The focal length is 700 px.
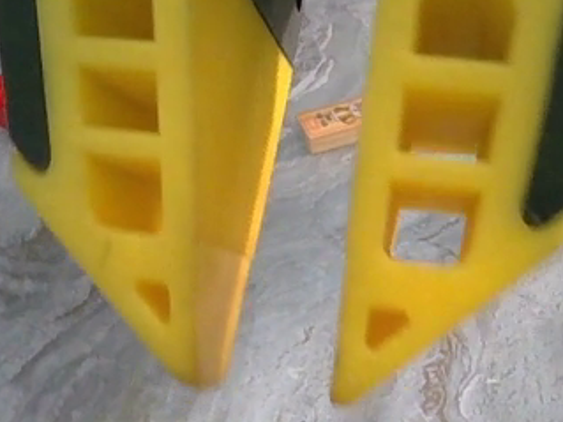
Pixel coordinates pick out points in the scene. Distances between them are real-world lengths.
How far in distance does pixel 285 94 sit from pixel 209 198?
46 millimetres

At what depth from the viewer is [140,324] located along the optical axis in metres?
0.092

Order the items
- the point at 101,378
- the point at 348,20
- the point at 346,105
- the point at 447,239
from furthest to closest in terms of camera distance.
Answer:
the point at 348,20 → the point at 346,105 → the point at 447,239 → the point at 101,378

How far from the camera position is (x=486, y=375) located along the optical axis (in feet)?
1.016

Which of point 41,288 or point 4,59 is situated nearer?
point 4,59

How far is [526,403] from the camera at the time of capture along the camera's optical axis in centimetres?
29.6

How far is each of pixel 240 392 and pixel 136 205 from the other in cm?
23.6

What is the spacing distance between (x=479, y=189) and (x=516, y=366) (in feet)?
0.852

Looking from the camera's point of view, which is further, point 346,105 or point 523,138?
point 346,105

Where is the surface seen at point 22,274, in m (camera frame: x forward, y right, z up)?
(0.395, -0.147, -0.037)

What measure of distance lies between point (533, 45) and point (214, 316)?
0.177ft

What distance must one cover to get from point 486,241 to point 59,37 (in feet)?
0.183

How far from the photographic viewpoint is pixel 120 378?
1.090ft

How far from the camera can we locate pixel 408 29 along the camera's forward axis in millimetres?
75

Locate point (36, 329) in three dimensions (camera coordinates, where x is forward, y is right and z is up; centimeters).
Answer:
(36.3, -12.9, -6.2)

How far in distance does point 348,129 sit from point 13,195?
219 mm

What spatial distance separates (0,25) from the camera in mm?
87

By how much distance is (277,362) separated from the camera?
1.079 ft

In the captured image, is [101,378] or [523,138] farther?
[101,378]

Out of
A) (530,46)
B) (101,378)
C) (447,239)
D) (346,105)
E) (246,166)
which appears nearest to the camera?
(530,46)

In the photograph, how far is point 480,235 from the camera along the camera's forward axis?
7.9cm

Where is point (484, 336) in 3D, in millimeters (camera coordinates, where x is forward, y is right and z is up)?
(326, 98, -60)

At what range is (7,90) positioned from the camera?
8.9 centimetres
